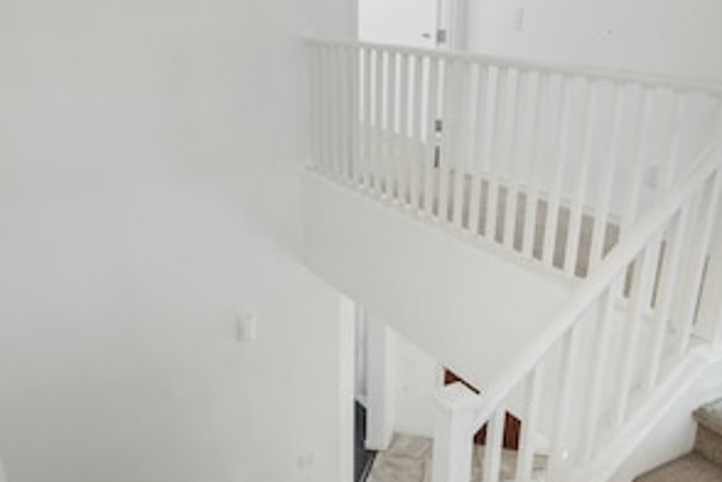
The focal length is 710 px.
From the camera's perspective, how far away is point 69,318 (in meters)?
3.91

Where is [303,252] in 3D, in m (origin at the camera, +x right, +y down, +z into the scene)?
(-0.37, 0.08, 4.50)

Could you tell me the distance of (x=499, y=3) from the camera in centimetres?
449

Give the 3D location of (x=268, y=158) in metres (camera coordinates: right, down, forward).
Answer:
(-0.55, -0.48, 4.28)

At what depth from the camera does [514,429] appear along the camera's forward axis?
7.64 m

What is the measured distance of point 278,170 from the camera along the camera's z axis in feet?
14.2

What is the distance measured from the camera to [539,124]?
2.52 m

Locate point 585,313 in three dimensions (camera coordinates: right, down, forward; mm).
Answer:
(611, 203, 1926)

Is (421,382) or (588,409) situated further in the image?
(421,382)

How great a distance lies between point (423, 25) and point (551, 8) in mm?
1610

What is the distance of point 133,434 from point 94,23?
2373 millimetres

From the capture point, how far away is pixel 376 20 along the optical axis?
6.25 metres

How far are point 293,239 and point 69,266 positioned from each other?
4.37ft

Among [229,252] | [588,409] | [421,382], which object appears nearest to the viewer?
[588,409]

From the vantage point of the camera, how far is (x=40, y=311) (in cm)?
382

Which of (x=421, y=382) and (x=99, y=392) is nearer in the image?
(x=99, y=392)

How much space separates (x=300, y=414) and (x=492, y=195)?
271 cm

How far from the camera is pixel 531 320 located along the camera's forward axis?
2.67 m

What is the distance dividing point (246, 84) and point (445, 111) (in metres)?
1.50

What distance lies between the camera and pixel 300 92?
4.28m

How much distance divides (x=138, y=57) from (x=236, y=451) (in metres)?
2.58

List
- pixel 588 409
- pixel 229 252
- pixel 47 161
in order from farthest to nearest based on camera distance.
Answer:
pixel 229 252, pixel 47 161, pixel 588 409
